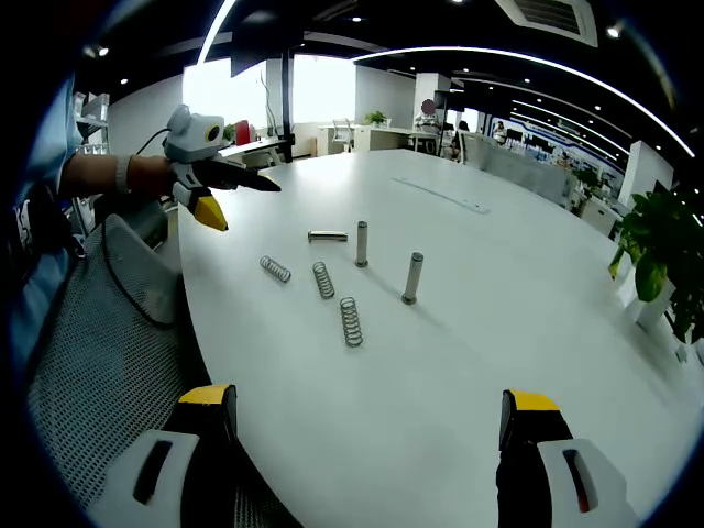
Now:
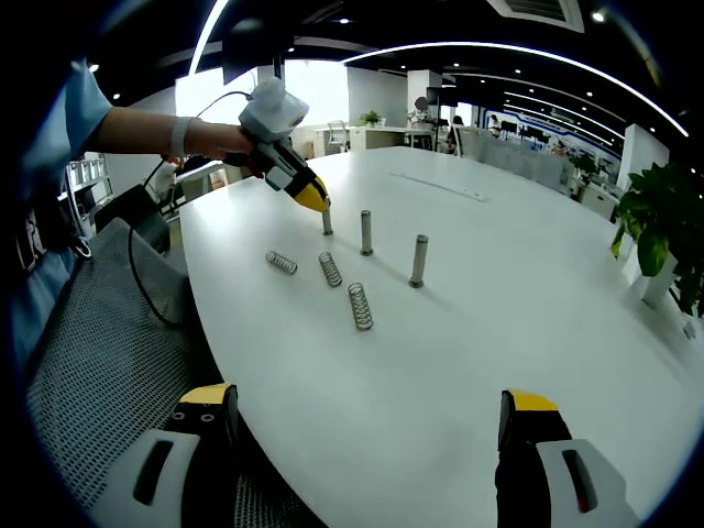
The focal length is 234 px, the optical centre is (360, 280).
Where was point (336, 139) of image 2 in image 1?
[340, 136]
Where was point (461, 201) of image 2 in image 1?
[461, 212]
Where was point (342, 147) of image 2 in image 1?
[346, 146]
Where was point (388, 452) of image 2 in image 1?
[370, 466]
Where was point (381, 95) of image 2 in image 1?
[388, 95]
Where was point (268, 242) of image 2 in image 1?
[264, 247]
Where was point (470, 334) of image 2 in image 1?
[458, 355]
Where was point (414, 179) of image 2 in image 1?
[415, 186]
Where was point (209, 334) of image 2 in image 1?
[202, 339]
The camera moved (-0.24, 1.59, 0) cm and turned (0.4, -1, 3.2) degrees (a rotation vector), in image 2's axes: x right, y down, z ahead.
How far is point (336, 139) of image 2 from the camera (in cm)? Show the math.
In image 1: (340, 136)
Lens distortion: too large to triangulate
Depth by eye ≈ 368.9 cm
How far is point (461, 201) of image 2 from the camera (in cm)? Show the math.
In image 1: (461, 212)
Lens distortion: too large to triangulate
Depth by eye ≈ 45.0 cm
